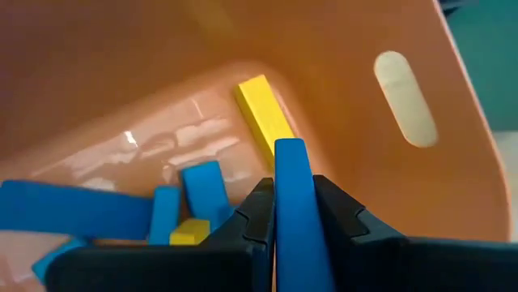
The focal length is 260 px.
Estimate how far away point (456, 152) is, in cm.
14.4
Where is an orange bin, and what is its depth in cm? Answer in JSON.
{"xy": [123, 71], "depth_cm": 12.3}
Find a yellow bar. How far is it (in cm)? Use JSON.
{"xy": [265, 118], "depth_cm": 19.5}
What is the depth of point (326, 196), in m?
0.084
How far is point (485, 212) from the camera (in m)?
0.138
